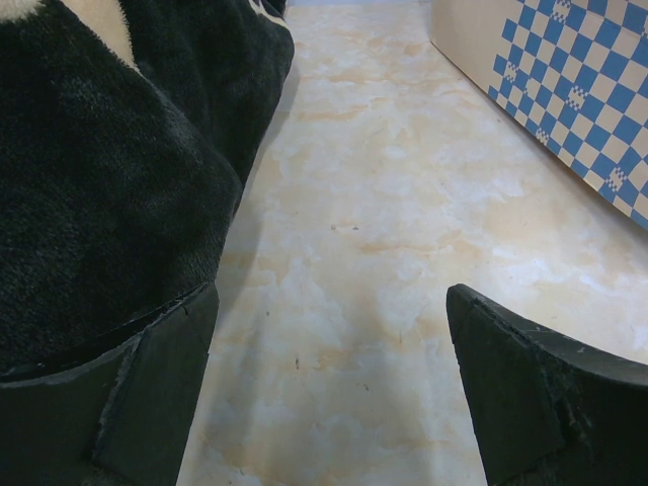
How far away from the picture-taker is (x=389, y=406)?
19.4cm

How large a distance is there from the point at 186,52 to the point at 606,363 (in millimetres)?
199

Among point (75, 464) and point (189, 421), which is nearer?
point (75, 464)

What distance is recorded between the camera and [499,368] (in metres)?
0.102

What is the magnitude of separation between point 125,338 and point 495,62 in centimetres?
29.7

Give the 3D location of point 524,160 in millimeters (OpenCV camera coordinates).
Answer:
(135, -57, 270)

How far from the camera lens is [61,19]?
0.112 m

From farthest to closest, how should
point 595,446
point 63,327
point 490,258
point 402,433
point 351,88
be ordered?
point 351,88
point 490,258
point 402,433
point 63,327
point 595,446

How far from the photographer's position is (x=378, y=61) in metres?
0.353

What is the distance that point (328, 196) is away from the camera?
0.888 ft

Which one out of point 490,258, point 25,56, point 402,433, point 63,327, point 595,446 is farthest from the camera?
point 490,258

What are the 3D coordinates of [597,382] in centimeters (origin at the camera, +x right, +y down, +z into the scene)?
(4.4, 2.3, 6.4)

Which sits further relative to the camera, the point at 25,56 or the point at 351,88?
the point at 351,88

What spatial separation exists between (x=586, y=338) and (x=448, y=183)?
0.401ft

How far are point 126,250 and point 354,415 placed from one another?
129 mm

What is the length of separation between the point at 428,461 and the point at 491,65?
267 mm

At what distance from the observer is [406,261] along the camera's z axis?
9.32 inches

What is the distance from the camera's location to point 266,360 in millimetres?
213

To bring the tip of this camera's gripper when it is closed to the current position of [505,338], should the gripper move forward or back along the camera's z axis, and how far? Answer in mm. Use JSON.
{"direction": "back", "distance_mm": 51}

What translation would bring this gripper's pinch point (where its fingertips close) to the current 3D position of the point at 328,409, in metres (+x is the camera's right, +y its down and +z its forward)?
(-0.001, 0.063, 0.047)

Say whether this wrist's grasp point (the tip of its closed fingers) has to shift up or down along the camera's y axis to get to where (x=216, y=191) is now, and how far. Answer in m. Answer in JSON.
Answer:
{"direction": "up", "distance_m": 0.044}

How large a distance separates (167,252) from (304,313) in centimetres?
8.8

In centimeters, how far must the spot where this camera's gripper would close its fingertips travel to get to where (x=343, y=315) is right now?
7.7

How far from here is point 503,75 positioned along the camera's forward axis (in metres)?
0.279

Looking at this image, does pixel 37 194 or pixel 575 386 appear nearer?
pixel 575 386

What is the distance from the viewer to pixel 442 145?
0.286m

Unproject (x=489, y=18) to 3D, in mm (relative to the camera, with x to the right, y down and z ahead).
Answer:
(113, -158, 275)
